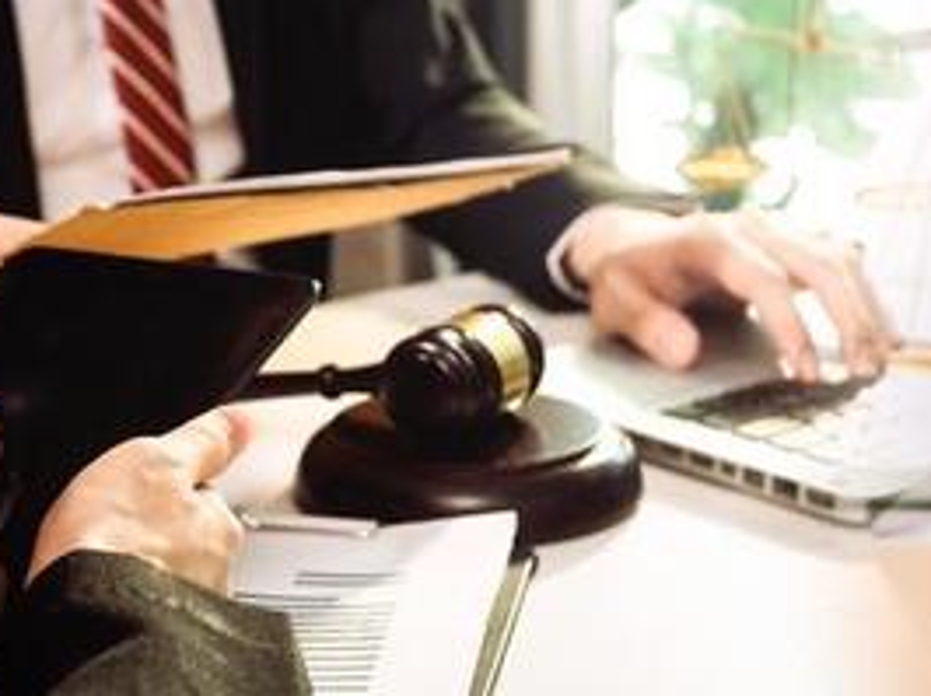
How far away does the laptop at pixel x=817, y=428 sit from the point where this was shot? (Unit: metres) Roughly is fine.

1.5 metres

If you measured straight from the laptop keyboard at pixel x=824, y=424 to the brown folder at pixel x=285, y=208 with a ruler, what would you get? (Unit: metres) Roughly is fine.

0.3 metres

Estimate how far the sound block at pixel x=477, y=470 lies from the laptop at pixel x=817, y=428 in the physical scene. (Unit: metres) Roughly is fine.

0.2 metres

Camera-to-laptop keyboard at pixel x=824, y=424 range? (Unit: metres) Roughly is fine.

1.5 metres

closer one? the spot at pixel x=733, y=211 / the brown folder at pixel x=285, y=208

the brown folder at pixel x=285, y=208

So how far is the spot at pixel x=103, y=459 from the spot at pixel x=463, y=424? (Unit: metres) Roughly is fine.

0.2 metres

